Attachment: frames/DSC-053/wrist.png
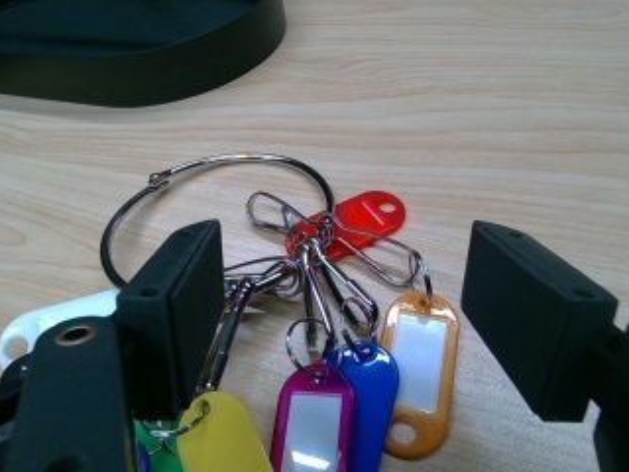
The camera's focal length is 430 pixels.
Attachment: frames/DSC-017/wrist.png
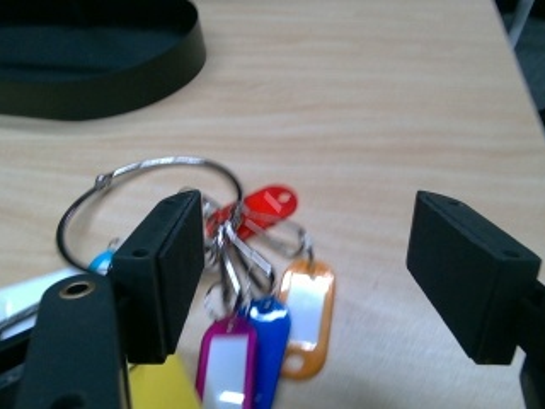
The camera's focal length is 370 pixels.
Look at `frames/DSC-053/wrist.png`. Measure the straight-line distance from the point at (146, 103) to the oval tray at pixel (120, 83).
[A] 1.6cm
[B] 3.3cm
A
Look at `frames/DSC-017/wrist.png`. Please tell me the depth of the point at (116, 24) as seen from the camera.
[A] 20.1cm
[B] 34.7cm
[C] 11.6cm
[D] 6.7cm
B
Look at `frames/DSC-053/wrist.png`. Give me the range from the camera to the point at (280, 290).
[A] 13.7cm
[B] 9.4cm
A
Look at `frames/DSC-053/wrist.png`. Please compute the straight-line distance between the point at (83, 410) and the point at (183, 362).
2.1cm
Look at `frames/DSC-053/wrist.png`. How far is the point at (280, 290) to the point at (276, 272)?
0.7cm
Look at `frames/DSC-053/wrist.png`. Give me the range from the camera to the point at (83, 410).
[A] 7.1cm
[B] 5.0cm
B
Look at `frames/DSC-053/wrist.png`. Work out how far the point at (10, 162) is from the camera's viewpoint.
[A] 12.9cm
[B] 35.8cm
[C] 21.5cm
C
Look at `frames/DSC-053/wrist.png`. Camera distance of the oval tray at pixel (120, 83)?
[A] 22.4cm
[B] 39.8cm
A
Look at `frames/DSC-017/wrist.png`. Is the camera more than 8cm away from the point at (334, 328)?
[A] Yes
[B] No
A
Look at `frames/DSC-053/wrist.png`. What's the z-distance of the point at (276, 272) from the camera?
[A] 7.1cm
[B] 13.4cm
B
